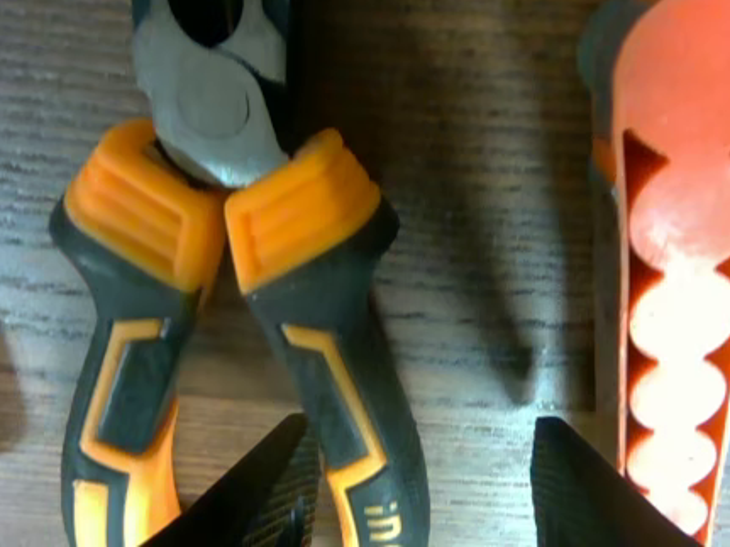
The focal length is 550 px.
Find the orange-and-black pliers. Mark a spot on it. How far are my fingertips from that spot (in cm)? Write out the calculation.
Where the fingertips would meet: at (417, 442), depth ≈ 9.5 cm
Orange-and-black pliers: at (192, 182), depth ≈ 6.8 cm
Ahead = object depth − fingertip depth = 6.8 − 9.5 = -2.7 cm
Right of the fingertips ≈ -2.8 cm
Down from the fingertips ≈ -4.2 cm
Straight-line distance = √(ahead² + right² + down²) = √((-2.7)² + (-2.8)² + (-4.2)²) = 5.7 cm
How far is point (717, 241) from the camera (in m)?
0.064
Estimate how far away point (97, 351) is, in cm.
7.7
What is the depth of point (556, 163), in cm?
8.3
